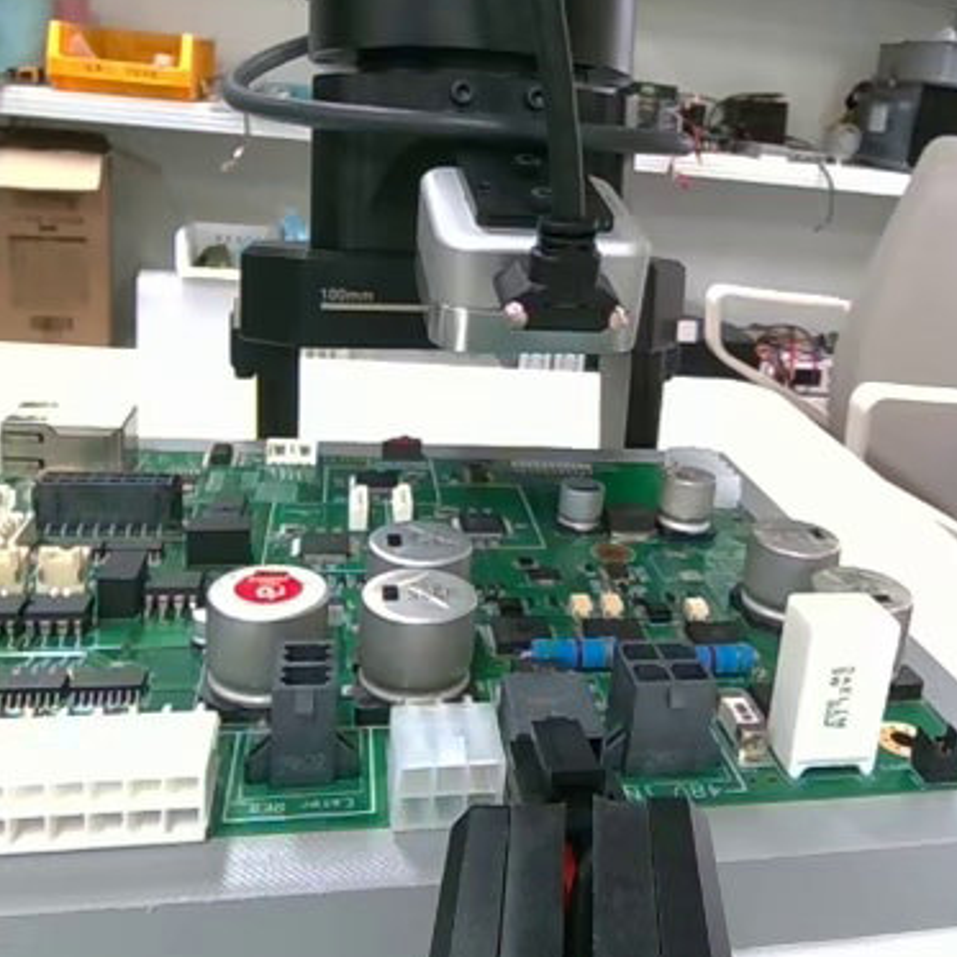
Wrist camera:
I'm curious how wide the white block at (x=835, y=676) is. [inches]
Somewhere near 0.7 in.
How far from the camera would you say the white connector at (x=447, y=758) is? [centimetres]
13.9 cm or so.
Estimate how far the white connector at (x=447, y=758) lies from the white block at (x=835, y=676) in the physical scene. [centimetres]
I get 6.0 cm.
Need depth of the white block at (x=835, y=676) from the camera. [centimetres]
That's 15.6 cm.
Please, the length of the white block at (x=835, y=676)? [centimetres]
2.9 cm or so.
